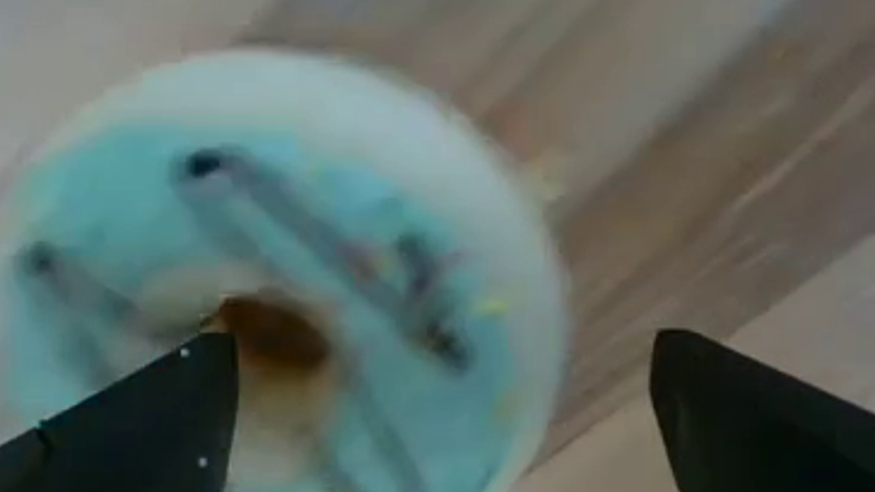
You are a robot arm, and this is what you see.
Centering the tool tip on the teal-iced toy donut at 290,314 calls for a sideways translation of 22 millimeters to the left.
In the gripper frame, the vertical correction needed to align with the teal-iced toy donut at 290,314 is 10 millimeters up.
